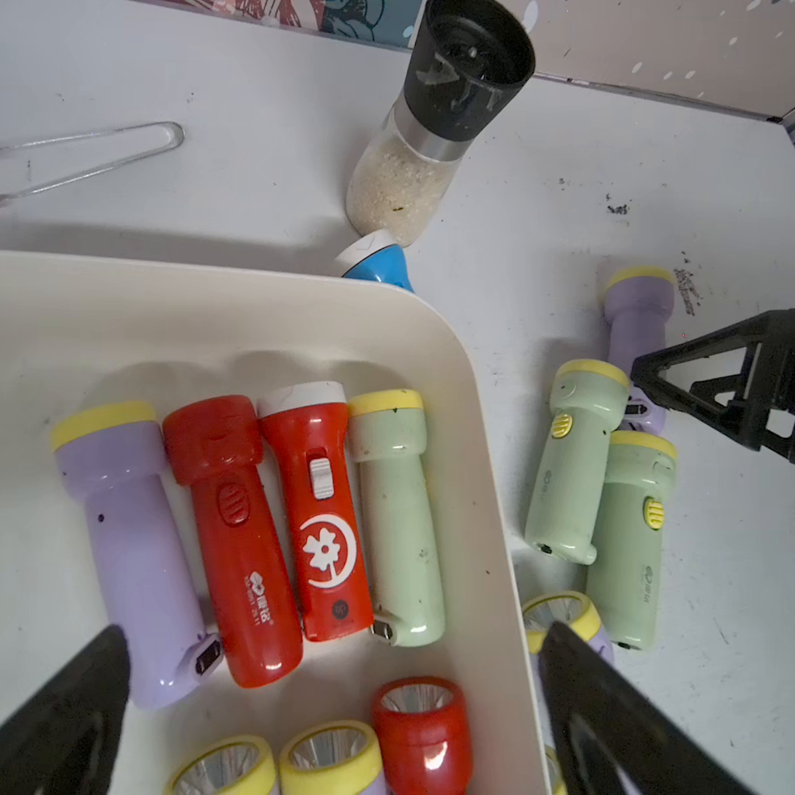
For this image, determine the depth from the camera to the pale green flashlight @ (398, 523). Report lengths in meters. I'd estimate 0.227 meters.
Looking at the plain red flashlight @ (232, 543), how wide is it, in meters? Probably around 0.034 meters.
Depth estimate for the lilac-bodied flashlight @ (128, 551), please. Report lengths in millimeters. Roughly 189 millimeters.
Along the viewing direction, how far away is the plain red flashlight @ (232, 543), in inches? The plain red flashlight @ (232, 543) sits about 7.9 inches away.
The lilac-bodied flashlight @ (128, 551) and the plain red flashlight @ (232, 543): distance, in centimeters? About 4.3 centimeters.
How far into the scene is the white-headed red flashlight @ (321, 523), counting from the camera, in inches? 8.5 inches, roughly.
